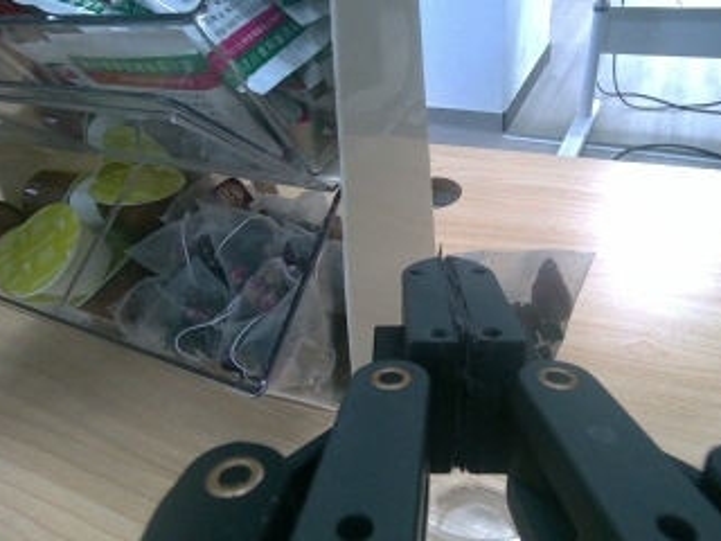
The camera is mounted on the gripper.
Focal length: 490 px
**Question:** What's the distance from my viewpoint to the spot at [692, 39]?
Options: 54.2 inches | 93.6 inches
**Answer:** 54.2 inches

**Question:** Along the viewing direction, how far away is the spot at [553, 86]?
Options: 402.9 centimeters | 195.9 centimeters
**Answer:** 195.9 centimeters

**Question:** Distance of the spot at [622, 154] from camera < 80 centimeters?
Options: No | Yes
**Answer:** No

